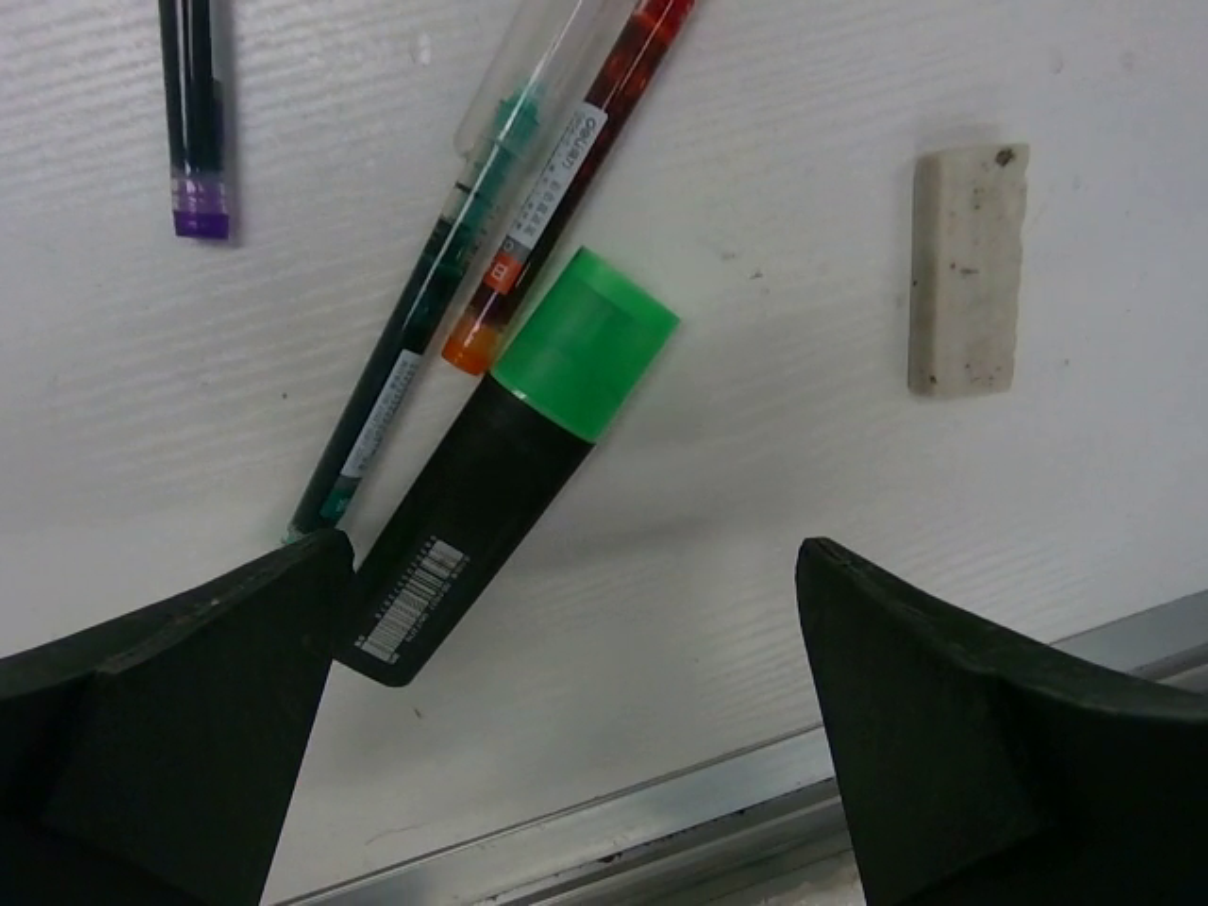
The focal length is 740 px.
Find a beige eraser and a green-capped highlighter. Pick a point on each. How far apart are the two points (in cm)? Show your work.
Beige eraser: at (971, 189), depth ≈ 15.4 cm
Green-capped highlighter: at (569, 372), depth ≈ 14.8 cm
Gap across the image ≈ 9.3 cm
Depth gap = 15.4 − 14.8 = 0.6 cm
Distance = √(gap across the image² + depth gap²) = √(9.3² + 0.6²) = 9.3 cm
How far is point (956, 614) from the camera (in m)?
0.10
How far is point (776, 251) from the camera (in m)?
0.16
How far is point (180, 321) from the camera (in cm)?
14.8
